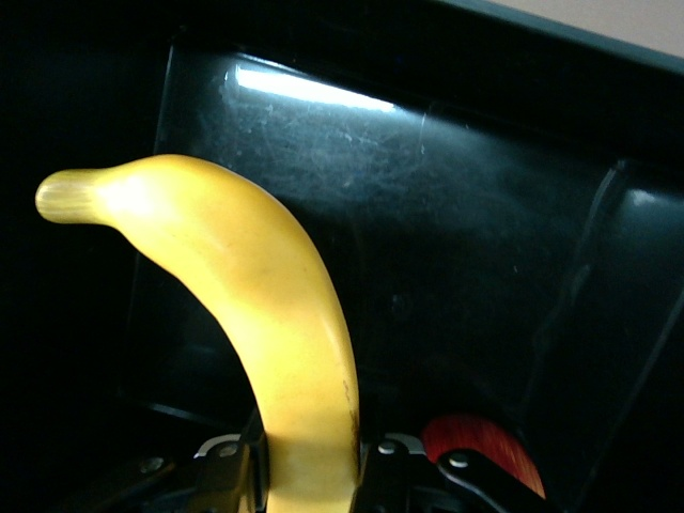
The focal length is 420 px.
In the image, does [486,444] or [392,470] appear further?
[486,444]

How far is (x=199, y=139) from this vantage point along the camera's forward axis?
221mm

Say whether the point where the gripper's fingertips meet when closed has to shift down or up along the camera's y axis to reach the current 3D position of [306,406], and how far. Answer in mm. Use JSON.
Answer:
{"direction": "up", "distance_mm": 20}

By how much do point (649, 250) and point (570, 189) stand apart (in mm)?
56

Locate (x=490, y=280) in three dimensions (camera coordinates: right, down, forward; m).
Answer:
(0.081, 0.011, 0.232)

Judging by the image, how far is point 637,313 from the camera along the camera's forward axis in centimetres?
23.1

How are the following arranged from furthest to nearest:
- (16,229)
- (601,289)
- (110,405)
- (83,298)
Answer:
1. (110,405)
2. (601,289)
3. (83,298)
4. (16,229)

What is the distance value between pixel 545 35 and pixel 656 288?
0.179 metres

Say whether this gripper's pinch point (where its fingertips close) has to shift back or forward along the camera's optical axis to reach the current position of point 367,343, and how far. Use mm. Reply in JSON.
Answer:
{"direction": "forward", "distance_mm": 81}

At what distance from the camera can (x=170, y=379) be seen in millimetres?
260

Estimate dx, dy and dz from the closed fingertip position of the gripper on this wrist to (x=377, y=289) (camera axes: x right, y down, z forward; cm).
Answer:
(2.9, -4.6, 7.2)

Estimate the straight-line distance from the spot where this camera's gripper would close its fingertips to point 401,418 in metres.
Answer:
0.109

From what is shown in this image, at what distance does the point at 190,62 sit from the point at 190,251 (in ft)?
0.486

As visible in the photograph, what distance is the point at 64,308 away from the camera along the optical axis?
19.8 cm

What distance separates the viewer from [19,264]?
0.164 metres

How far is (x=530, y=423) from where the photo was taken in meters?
0.253

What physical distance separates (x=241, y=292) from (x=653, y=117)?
15.9 cm

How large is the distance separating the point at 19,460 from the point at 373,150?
0.228 metres

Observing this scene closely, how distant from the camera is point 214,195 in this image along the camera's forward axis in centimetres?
11.0

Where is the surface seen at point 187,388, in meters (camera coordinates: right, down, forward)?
(-0.100, 0.081, 0.261)

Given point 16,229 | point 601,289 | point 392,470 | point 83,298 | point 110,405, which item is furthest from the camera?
point 110,405

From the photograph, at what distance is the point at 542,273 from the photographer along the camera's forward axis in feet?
0.753

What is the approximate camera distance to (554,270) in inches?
9.00

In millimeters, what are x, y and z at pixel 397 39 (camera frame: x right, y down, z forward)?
(19, -80, 149)

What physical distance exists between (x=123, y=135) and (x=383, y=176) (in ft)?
0.432

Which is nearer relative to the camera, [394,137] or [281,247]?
[281,247]

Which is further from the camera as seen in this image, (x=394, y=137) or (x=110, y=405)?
(x=110, y=405)
